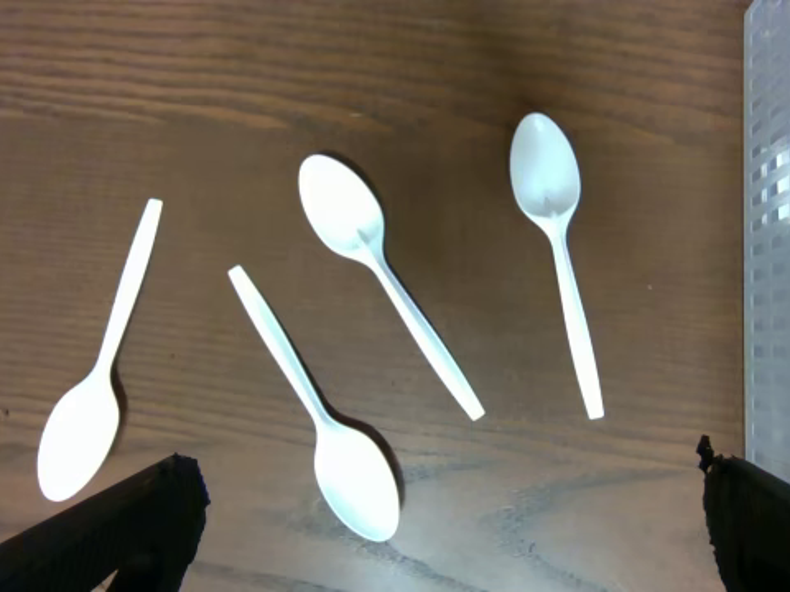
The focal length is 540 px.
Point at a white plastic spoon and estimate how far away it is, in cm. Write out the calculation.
Location: (545, 171)
Opposite edges: (532, 113), (593, 418)
Apparent span = sqrt((593 - 532)^2 + (418 - 113)^2) = 311 px
Actual span ≈ 17.1 cm
Depth = focal length * actual span / apparent span = 540 * 17.1 / 311 = 29.7 cm
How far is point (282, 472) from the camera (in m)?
0.293
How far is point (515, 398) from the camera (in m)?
0.294
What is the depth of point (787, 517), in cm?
7.3
